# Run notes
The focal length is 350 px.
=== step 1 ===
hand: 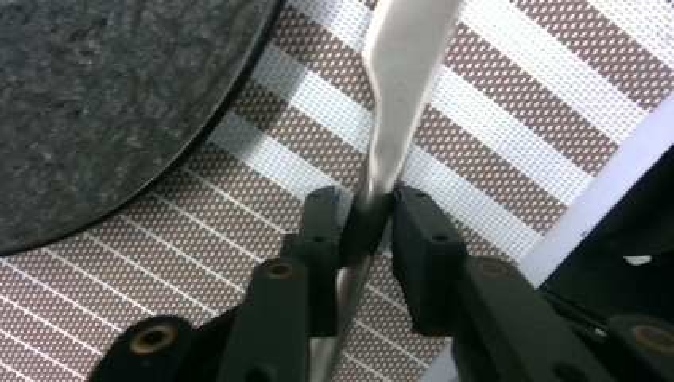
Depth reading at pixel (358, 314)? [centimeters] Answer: approximately 12.0 cm
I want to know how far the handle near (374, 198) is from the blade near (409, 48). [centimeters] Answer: approximately 3.8 cm
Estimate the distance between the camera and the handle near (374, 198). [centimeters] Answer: approximately 9.2 cm
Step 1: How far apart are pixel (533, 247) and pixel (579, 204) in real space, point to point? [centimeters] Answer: approximately 1.9 cm
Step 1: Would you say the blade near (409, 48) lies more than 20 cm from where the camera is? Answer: no
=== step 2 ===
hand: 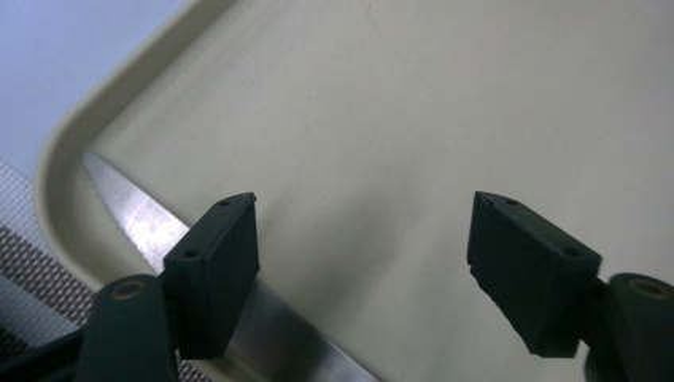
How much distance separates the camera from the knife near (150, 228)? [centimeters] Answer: approximately 11.6 cm
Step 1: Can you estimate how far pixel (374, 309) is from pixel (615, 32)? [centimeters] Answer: approximately 11.0 cm
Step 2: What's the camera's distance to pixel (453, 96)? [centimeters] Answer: approximately 14.6 cm
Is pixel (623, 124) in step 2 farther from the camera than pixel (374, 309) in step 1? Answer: yes
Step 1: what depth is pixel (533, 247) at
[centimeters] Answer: approximately 11.2 cm
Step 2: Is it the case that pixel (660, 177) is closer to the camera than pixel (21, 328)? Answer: no
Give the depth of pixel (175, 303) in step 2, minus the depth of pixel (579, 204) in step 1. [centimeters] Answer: -4.3 cm
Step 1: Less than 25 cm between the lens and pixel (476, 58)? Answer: yes
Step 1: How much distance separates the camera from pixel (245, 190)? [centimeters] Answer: approximately 11.1 cm
